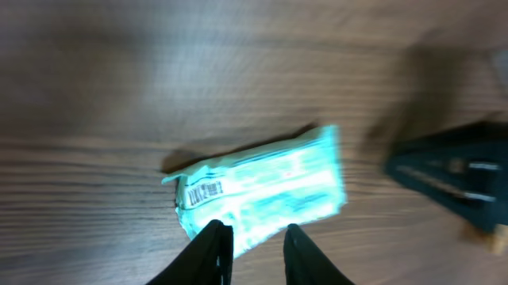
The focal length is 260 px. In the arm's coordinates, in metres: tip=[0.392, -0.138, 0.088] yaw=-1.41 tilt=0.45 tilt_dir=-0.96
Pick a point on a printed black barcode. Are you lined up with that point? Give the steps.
Printed black barcode: at (207, 190)
Spot straight below the gripper: (200, 160)
Error right in the image ≈ 0.001 m
Error up in the image ≈ -0.018 m
Image right, in the arm's axes = (cos(yaw), sin(yaw)) = (cos(-1.41), sin(-1.41)) = (0.160, -0.987)
Image up, in the arm's axes = (-sin(yaw), cos(yaw)) = (0.987, 0.160)
Move = error right · image right + error up · image up = 0.001 · (0.160, -0.987) + (-0.018) · (0.987, 0.160) = (-0.018, -0.004) m
New position = tip + move = (0.392, -0.138) + (-0.018, -0.004) = (0.374, -0.142) m
Distance to move = √((-0.018)² + (-0.004)²) = 0.018 m
Lined up (within 0.02 m)? 0.018 < 0.02, so yes
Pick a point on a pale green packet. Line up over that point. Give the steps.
Pale green packet: at (265, 187)
Spot straight below the gripper: (200, 160)
Error right in the image ≈ 0.042 m
Error up in the image ≈ -0.021 m
Image right, in the arm's axes = (cos(yaw), sin(yaw)) = (cos(-1.41), sin(-1.41)) = (0.160, -0.987)
Image up, in the arm's axes = (-sin(yaw), cos(yaw)) = (0.987, 0.160)
Move = error right · image right + error up · image up = 0.042 · (0.160, -0.987) + (-0.021) · (0.987, 0.160) = (-0.014, -0.045) m
New position = tip + move = (0.392, -0.138) + (-0.014, -0.045) = (0.378, -0.183) m
Distance to move = √((-0.014)² + (-0.045)²) = 0.047 m
Already lined up (within 0.02 m)? 0.047 ≥ 0.02, so no
